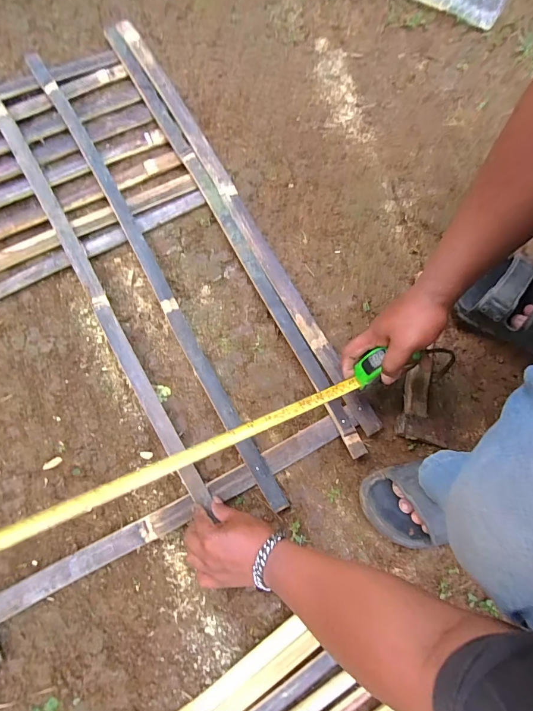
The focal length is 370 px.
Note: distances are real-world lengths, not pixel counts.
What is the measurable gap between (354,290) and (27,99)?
67.6 cm

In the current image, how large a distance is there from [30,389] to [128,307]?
19.9 centimetres

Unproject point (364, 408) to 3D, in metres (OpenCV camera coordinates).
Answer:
(0.145, 0.094, 0.559)

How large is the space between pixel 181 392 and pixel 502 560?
0.453m

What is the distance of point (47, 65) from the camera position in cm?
76.0

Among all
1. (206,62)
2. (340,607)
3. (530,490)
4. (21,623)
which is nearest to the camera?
(530,490)

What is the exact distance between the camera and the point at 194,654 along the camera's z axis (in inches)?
16.52

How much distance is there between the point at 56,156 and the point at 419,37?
722mm

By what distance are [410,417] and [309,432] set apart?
149mm

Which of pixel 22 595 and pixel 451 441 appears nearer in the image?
pixel 22 595

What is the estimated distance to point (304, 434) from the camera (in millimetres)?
543

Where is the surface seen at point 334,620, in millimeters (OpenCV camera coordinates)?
(58, 234, 283)

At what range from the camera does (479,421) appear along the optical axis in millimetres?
591

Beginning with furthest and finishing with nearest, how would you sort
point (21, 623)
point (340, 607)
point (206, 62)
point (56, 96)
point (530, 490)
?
point (206, 62) > point (56, 96) > point (21, 623) > point (340, 607) > point (530, 490)

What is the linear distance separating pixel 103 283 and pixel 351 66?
61.9 centimetres

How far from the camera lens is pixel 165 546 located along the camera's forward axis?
47.4 cm

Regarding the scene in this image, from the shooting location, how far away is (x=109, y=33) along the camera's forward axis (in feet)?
2.574

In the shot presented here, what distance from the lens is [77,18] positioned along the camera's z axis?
821mm

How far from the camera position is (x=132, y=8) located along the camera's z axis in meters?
0.839

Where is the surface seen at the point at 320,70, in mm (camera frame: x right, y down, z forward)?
(92, -500, 808)

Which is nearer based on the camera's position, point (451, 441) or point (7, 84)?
point (451, 441)

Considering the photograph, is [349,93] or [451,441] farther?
[349,93]

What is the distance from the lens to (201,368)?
0.548 meters
